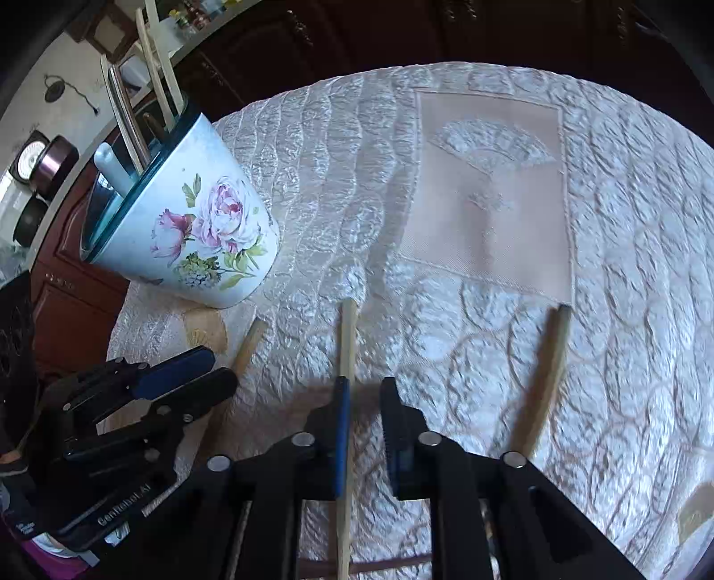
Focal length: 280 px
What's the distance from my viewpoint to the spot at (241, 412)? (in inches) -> 5.8 inches
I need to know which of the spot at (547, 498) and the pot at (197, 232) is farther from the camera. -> the pot at (197, 232)
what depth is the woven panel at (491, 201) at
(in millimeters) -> 130 millimeters
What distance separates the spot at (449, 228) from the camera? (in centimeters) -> 13.7 centimeters
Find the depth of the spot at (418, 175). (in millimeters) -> 150 millimeters
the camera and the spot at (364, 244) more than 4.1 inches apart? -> yes
